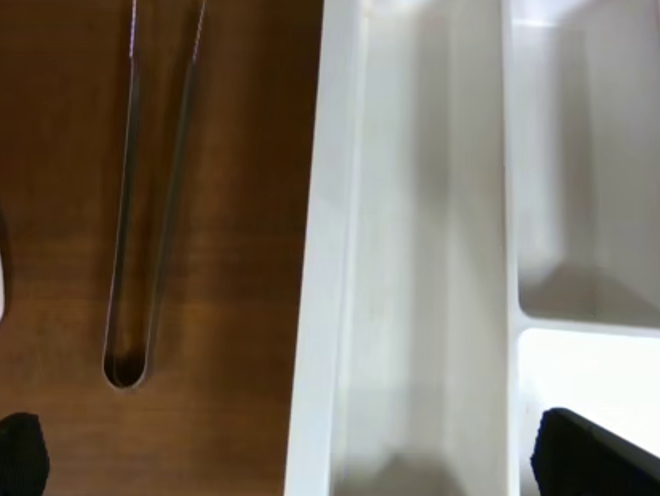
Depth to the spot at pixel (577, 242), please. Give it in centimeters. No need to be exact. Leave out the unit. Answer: 30
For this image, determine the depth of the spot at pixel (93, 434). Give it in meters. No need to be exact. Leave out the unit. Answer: 0.25
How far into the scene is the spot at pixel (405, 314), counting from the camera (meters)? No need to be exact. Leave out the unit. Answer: 0.28
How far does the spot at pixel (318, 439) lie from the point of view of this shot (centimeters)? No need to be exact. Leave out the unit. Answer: 21
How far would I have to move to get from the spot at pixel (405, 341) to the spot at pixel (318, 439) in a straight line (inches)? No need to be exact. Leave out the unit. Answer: 3
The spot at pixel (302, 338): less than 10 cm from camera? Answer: nope
